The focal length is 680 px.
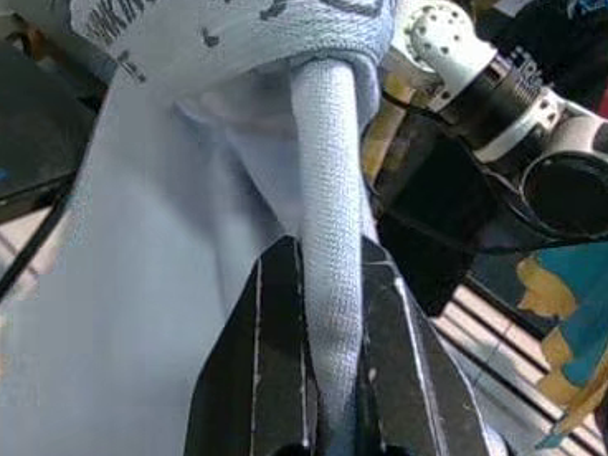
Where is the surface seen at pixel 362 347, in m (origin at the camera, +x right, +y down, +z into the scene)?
(0.006, 0.013, 0.076)

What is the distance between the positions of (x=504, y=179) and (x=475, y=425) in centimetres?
40.6

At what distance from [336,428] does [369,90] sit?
48 millimetres

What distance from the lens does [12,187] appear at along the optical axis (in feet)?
2.790

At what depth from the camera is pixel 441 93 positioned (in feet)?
1.477

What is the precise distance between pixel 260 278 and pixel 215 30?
0.038 metres

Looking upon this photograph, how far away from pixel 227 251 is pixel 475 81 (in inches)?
13.94

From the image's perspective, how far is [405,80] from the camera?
18.06 inches

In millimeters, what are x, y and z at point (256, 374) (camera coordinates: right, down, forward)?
(-5, 15, 72)

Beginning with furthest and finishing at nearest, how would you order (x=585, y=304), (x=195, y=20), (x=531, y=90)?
(x=585, y=304) > (x=531, y=90) > (x=195, y=20)

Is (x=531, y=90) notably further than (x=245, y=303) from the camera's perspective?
Yes

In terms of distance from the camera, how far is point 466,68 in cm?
43.9

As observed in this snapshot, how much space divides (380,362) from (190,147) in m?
0.068

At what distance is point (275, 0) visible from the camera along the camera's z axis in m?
0.090

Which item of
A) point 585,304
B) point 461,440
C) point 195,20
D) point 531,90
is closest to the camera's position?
point 461,440

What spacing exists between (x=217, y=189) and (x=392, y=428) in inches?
2.70

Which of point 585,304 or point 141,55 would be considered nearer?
point 141,55

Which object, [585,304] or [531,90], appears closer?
[531,90]

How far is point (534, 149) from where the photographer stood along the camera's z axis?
0.439 m

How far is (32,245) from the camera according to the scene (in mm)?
906

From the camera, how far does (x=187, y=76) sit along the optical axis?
0.104 meters

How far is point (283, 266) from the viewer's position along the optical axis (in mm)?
84

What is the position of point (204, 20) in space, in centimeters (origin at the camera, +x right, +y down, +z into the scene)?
(-1.5, -3.1, 9.7)
